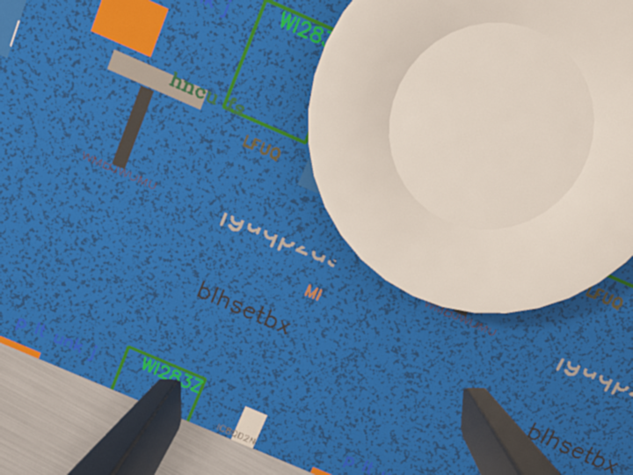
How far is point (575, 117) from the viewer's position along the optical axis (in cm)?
21.0

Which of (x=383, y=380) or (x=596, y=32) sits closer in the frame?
(x=596, y=32)

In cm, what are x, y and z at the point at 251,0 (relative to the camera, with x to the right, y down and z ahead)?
(-2.6, -9.4, 21.1)

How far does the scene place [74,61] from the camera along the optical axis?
0.216 metres

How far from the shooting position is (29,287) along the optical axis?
23.0cm

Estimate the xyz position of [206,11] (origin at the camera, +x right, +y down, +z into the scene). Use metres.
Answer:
(-0.044, -0.090, 0.212)

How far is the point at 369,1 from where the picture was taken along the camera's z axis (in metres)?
0.196

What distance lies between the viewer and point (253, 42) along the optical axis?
0.213 meters

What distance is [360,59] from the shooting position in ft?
0.660

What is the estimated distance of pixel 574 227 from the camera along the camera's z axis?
21.0cm

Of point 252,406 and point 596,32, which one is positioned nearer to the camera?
point 596,32

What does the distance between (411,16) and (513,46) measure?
42 millimetres

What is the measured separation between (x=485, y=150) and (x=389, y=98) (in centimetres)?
4.4

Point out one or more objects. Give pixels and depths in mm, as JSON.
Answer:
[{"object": "plate", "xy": [479, 145], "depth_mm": 212}]

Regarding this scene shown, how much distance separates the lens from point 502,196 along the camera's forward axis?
8.45 inches

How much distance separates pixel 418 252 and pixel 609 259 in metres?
0.074

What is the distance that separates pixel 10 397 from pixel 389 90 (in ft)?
0.691
